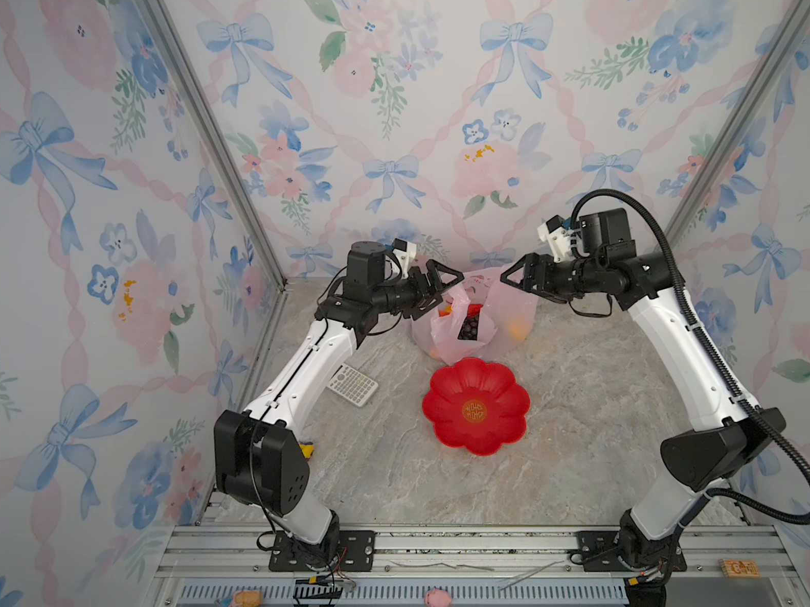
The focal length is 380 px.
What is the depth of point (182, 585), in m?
0.720
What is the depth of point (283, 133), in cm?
91.9
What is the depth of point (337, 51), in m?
0.801
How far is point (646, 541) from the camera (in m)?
0.641
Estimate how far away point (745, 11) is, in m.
0.753
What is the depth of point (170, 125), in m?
0.783
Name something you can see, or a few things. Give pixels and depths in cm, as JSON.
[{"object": "small wooden tag", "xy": [735, 568], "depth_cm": 73.2}, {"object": "aluminium front rail", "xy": [736, 564], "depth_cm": 73.4}, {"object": "pink small object", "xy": [435, 597], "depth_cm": 69.3}]
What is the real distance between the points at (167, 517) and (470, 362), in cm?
72.7
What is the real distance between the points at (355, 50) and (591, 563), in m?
1.140
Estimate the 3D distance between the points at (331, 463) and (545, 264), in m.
0.639
